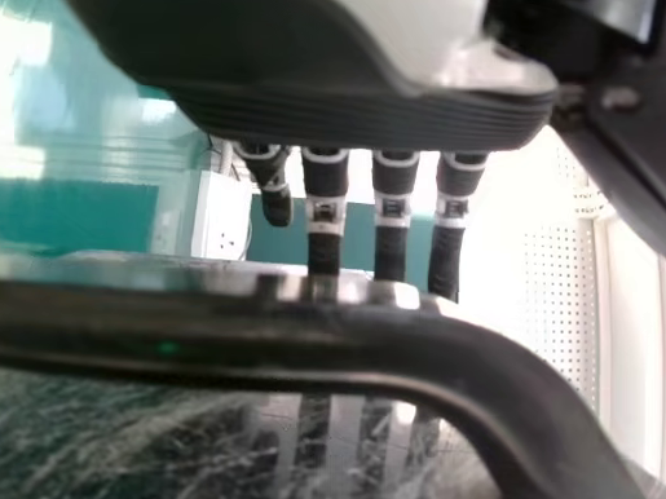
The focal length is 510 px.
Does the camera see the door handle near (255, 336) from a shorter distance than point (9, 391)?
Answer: yes
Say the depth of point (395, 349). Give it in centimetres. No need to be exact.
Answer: 4 centimetres
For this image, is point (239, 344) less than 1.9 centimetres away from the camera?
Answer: no
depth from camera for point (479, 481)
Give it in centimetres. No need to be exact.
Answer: 6 centimetres
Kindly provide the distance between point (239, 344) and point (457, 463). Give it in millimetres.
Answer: 36 millimetres
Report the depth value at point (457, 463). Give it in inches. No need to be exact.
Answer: 2 inches
